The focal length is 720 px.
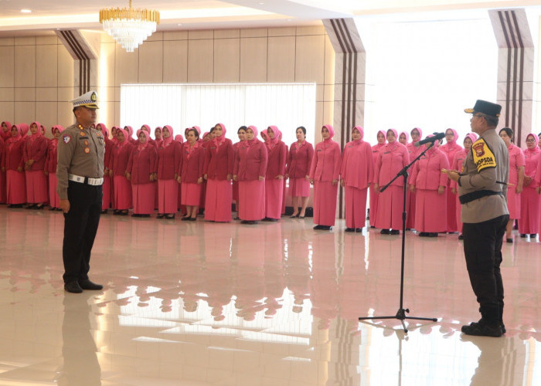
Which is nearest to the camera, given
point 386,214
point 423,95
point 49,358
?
point 49,358

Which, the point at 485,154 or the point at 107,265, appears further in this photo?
the point at 107,265

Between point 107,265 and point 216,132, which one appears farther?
point 216,132

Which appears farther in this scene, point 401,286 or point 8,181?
point 8,181

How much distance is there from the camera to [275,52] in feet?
48.2

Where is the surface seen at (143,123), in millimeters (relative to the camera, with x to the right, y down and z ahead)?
(-2891, -1573, 16359)

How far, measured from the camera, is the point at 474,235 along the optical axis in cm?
509

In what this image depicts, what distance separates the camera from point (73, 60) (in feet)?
55.4

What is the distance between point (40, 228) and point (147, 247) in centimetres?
282

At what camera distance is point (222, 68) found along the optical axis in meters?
15.3

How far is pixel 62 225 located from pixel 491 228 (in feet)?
26.8

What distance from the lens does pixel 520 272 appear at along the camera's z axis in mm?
7797

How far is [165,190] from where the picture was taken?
522 inches

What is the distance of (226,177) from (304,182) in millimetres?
1780

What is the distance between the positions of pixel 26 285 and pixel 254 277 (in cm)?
217

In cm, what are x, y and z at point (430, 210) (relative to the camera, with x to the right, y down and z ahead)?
(247, 27, 1108)

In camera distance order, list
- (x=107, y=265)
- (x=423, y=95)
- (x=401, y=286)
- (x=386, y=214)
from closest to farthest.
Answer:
1. (x=401, y=286)
2. (x=107, y=265)
3. (x=386, y=214)
4. (x=423, y=95)

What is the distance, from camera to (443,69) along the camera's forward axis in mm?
13398

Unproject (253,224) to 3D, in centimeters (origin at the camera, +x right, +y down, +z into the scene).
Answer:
(-30, 54, 1246)

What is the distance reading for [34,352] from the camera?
4.50 metres

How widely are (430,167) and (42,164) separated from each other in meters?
8.18

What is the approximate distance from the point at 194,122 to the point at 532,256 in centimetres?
873

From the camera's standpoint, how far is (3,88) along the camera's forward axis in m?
17.8
